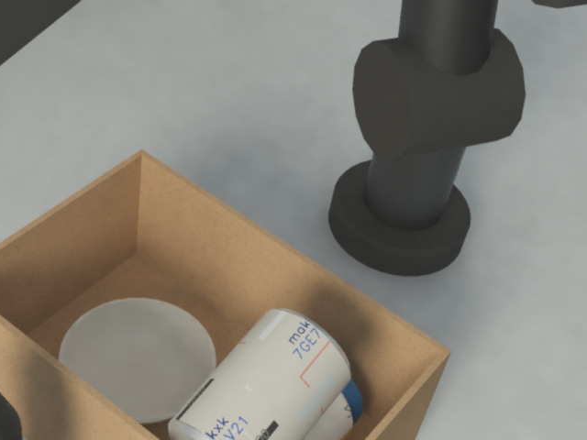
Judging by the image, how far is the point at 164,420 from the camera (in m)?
0.768

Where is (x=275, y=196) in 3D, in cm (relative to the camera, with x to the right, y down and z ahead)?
(-1.7, -2.3, 100.0)

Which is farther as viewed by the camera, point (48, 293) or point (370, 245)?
point (370, 245)

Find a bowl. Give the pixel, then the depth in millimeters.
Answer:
(140,356), 831 millimeters

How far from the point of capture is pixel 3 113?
102.9cm

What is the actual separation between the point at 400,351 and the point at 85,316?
0.253 m

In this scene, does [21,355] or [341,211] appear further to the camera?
[341,211]

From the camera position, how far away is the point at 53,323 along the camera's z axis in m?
0.847

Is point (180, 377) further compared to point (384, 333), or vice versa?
point (180, 377)

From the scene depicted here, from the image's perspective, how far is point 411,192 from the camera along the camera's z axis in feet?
2.984

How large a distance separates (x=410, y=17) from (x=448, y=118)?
8.7 centimetres

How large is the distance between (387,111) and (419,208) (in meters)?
0.113

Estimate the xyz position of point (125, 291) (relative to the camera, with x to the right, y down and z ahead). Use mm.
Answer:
(-145, 61, 882)

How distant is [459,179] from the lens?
105.9 cm

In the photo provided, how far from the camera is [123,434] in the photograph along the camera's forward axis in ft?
2.178

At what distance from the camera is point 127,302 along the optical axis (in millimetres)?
838

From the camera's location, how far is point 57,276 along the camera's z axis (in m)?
0.825

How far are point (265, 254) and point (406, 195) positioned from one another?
0.172m
